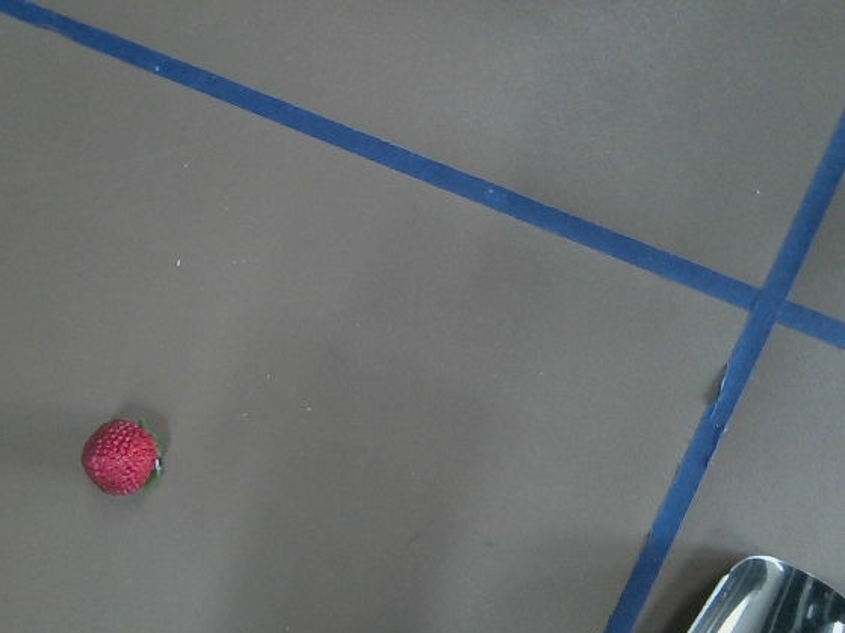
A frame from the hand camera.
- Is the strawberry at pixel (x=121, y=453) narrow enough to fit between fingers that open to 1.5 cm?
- No.
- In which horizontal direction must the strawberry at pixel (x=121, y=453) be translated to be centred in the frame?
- Right.
